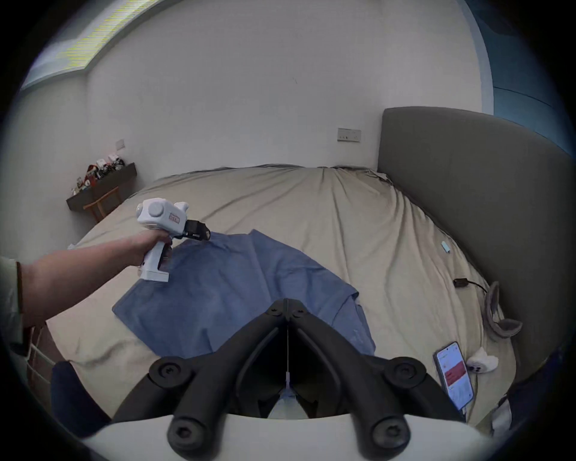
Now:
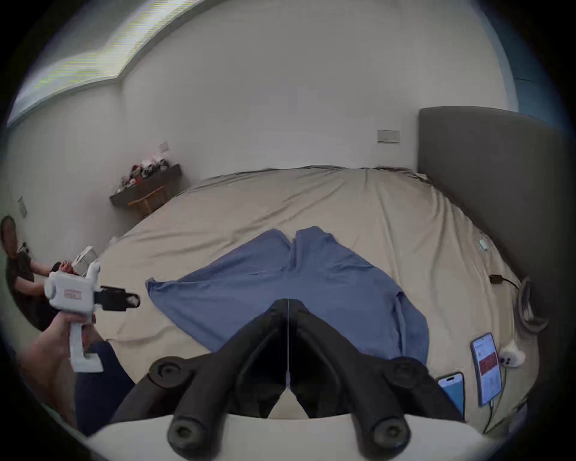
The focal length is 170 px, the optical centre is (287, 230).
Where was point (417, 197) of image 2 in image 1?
[375, 196]
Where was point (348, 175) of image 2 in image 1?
[304, 174]
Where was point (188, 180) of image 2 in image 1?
[142, 180]
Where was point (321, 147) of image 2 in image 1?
[278, 145]
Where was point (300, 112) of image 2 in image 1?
[259, 109]
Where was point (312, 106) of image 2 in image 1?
[272, 103]
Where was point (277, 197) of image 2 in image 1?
[227, 198]
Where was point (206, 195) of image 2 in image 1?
[159, 196]
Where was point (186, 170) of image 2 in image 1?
[141, 170]
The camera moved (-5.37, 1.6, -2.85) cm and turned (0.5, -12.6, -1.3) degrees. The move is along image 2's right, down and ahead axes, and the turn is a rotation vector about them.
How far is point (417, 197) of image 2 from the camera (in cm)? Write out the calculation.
Match in image 1: (375, 196)
Lens distortion: too large to triangulate
Estimated depth ≈ 68.1 cm
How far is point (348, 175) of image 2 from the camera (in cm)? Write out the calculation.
Match in image 1: (304, 174)
Lens distortion: small
Corrected for the turn = (304, 174) rotated by (-0.5, 12.6, 1.3) degrees = (344, 174)
Disparity in x = 344 - 348 = -4 px, too small to triangulate
Estimated depth ≈ 103.3 cm
